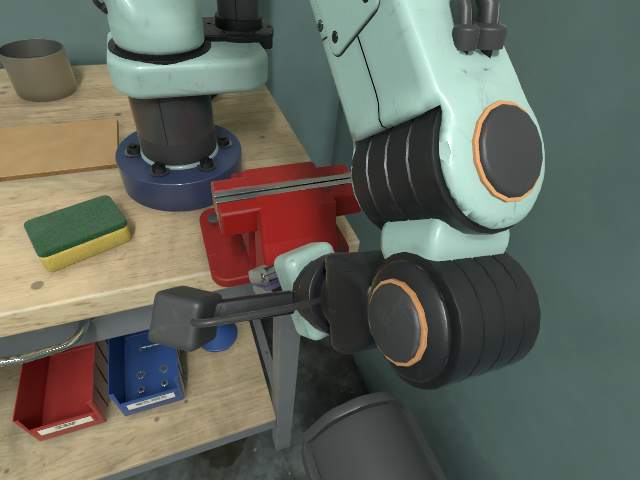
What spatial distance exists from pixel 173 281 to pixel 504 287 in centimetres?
39.2

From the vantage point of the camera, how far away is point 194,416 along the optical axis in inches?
38.09

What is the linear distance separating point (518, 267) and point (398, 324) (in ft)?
0.161

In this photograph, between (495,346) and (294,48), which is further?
(294,48)

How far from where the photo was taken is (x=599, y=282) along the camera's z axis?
18.95 inches

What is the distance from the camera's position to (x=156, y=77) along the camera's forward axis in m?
0.425

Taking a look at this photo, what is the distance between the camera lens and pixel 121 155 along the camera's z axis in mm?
530

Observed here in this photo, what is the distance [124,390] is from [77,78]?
0.734m

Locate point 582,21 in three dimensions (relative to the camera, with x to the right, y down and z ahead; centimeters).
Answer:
(29.7, -24.7, 44.3)

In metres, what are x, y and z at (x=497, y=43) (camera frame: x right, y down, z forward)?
(0.055, -0.061, 0.121)

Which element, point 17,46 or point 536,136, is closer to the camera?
point 536,136

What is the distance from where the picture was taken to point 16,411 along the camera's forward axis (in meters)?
0.829

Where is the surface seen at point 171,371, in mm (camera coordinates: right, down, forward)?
(-394, 349, 1040)

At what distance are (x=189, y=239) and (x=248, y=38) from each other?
0.259 meters

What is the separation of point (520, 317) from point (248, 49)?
1.479ft

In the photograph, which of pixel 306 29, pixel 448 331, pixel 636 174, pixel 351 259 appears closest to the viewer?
pixel 448 331

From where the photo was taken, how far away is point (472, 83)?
11.8cm

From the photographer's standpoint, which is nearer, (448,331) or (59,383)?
(448,331)

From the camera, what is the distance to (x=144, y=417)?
0.956 metres

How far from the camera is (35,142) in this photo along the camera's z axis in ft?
1.968

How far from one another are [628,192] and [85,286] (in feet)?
1.982

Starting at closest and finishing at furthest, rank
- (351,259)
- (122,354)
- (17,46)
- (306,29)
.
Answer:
(351,259), (17,46), (306,29), (122,354)

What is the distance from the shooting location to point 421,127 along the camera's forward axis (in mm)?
121
